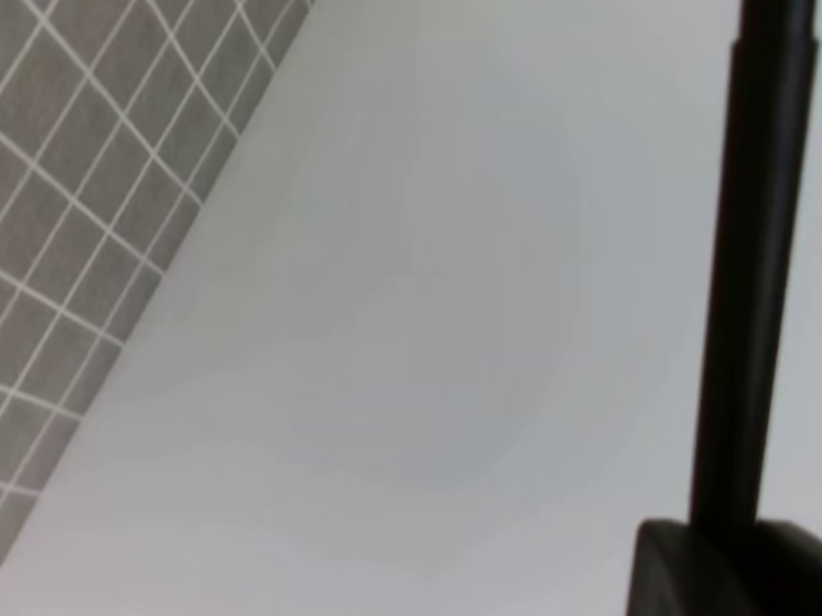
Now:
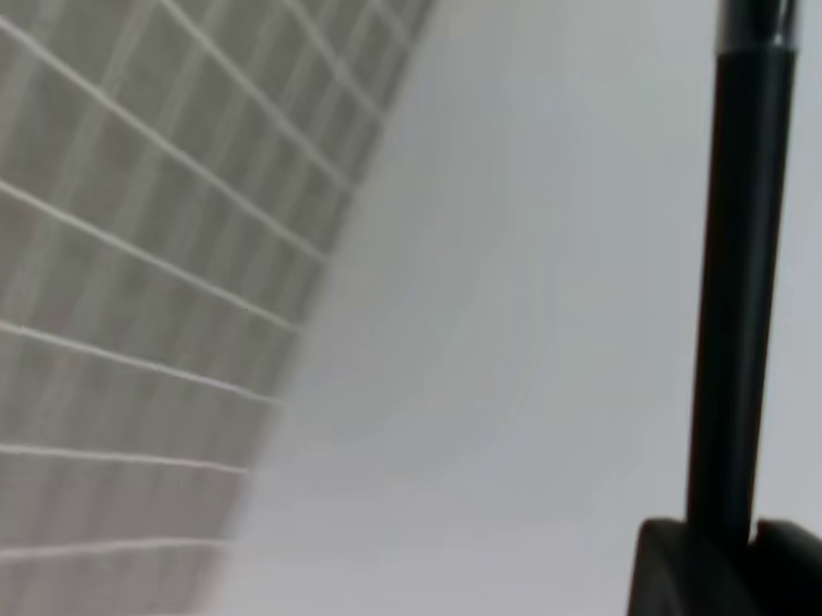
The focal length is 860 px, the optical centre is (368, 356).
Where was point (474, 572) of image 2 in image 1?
out of view
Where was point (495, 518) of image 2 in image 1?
[298, 590]
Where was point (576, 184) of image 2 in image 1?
[401, 260]
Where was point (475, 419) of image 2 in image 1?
[286, 485]
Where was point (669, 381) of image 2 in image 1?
[477, 457]
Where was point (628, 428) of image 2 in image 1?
[436, 502]
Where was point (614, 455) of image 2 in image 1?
[421, 528]
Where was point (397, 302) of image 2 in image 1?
[216, 359]
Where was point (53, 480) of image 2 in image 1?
out of view
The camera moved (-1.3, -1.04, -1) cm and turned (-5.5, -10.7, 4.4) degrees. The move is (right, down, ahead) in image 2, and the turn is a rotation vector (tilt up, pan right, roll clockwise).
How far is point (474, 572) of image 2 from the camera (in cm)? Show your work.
Match in image 1: out of view, so can't triangulate
Depth by eye ≈ 48.4 cm
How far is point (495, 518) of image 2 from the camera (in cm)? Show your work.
Match in image 1: (298, 590)
Lens distortion: small
Corrected for the turn = (298, 590) rotated by (5.5, 10.7, -4.4) degrees = (474, 502)
Parallax in x = 474 − 495 = -21 px
Pixels from centre = 474 − 368 = 106 px
Depth = (focal length × move right − pixels from centre × move ahead) ÷ parallax = (860 × (-1.3) − 106 × (-1)) ÷ (-21) = (-1118 − (-106)) ÷ (-21) = -1012 ÷ (-21) = 48.2 cm
